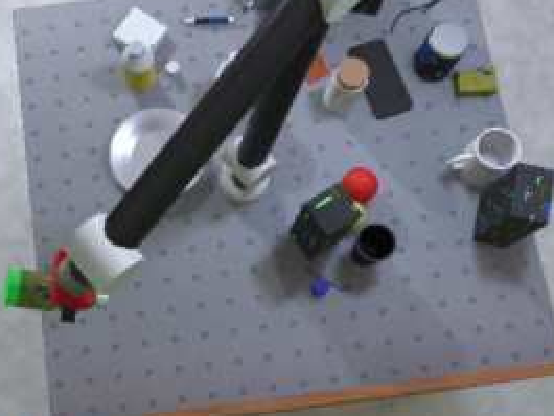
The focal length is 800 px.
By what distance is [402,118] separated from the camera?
1.596 metres

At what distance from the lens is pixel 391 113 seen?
158.7cm

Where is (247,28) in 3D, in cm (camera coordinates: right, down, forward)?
(-6.2, -35.7, 161.3)

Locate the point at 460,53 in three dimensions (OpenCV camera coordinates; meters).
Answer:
(0.323, -0.277, 1.523)

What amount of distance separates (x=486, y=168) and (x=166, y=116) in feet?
1.923

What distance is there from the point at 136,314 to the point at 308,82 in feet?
1.841

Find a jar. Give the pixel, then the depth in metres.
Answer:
(345, 84), 1.466 metres

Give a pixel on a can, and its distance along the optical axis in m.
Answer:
[440, 51], 1.518 m

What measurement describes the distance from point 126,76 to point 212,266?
1.312 feet

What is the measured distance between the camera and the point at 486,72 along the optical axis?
1604 mm

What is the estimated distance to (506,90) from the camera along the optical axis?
251.0 cm

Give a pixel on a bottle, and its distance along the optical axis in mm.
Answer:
(139, 65), 1459 mm

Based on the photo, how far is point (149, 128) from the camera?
1.527 m

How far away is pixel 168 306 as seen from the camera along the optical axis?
4.741 ft

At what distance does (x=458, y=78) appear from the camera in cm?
159.4

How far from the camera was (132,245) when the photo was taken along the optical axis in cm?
92.7
